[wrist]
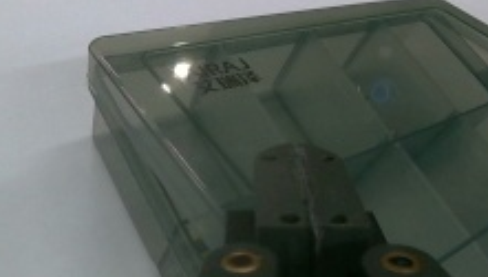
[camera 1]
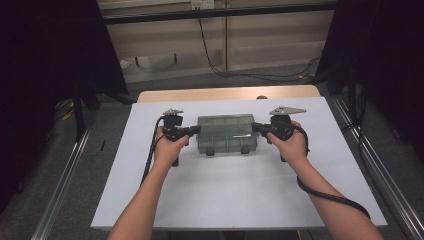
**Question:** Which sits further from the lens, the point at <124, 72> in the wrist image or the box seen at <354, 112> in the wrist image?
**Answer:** The box seen at <354, 112> in the wrist image

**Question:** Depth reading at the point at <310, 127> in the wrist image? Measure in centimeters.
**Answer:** Approx. 18.0 centimeters

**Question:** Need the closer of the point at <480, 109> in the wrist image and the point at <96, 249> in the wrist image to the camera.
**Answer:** The point at <96, 249> in the wrist image

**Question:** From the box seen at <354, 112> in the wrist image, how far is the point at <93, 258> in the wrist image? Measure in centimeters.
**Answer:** Approx. 11.5 centimeters

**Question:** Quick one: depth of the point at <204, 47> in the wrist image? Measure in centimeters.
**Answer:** Approx. 18.2 centimeters

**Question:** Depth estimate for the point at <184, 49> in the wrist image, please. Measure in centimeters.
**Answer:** Approx. 17.6 centimeters

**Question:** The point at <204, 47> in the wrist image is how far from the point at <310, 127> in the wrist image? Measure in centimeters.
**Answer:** Approx. 5.0 centimeters

